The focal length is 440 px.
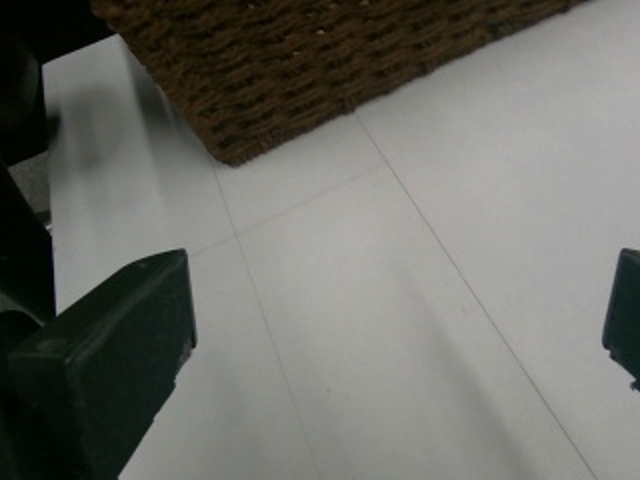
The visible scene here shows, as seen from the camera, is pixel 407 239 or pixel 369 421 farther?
pixel 407 239

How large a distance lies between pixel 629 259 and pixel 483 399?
0.356 feet

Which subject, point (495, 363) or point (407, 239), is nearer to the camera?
point (495, 363)

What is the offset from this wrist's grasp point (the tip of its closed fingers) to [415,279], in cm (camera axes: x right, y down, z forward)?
(2.6, 1.2, 9.1)

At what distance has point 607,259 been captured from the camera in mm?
182

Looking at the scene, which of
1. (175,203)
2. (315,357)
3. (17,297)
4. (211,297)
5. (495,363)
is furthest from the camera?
(17,297)

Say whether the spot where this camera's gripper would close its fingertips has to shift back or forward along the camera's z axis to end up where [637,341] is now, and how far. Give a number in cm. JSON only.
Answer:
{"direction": "back", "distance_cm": 3.4}

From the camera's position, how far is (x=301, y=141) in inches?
10.46

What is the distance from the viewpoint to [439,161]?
0.232m

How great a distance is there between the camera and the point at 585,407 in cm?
15.7

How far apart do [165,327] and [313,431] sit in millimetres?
121

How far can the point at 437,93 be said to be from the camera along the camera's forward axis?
0.842ft

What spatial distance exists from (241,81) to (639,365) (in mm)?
209

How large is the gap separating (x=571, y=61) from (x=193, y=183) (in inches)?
9.34

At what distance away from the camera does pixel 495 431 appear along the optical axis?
16.1cm

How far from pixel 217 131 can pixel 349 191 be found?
0.263 feet

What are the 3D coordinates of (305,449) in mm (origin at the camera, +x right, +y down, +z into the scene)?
(-6, 85, 178)

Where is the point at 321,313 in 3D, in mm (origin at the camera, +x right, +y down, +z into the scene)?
(1, 34, 206)

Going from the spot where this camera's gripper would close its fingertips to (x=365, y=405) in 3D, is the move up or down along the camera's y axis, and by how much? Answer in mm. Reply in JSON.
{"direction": "down", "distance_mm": 62}

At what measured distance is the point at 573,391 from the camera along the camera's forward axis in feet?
0.526

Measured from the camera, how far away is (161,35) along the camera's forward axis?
0.194m

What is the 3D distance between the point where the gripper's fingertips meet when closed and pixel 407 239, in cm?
10.5

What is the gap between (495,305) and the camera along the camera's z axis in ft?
0.607

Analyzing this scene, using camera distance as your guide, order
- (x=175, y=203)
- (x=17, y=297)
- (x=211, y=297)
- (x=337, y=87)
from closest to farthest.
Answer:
(x=211, y=297), (x=337, y=87), (x=175, y=203), (x=17, y=297)

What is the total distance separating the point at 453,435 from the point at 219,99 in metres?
0.194

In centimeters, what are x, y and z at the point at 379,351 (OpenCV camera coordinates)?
(2.6, 4.9, 18.9)

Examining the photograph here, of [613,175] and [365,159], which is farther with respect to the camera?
[365,159]
